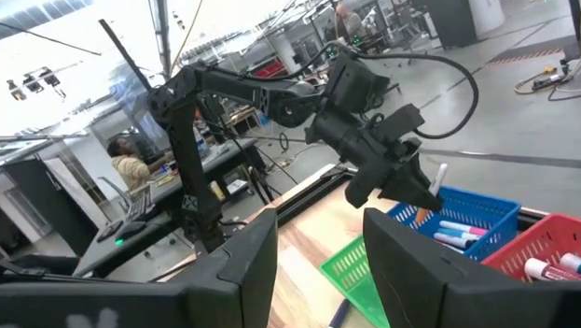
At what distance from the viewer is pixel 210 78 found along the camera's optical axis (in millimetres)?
486

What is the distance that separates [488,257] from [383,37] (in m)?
5.122

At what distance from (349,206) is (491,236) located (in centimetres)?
34.1

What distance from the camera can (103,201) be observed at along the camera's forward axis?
4.253m

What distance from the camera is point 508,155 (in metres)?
2.011

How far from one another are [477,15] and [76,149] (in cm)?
625.9

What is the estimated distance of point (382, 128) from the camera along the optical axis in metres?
0.395

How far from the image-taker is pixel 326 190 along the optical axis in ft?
2.553

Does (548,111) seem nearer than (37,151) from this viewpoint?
Yes

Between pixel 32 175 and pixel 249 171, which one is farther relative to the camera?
pixel 32 175

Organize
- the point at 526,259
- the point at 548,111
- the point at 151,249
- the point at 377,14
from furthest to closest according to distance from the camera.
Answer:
1. the point at 377,14
2. the point at 548,111
3. the point at 151,249
4. the point at 526,259

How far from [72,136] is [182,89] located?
442.2cm

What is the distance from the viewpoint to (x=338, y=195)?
2.421ft

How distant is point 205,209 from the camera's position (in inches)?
25.40

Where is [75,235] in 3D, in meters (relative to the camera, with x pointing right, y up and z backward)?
(-2.539, -0.847, -3.525)

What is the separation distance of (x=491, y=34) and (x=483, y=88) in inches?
95.01

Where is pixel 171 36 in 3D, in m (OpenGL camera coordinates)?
(-1.517, 1.610, -3.828)

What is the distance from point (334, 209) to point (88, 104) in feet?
14.386

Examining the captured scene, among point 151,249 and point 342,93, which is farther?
point 151,249

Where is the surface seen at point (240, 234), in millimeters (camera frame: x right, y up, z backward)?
(-14, -19, -83)

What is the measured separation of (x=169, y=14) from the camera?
3583mm

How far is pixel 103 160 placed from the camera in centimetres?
417.7

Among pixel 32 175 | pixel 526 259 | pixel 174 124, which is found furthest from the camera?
pixel 32 175
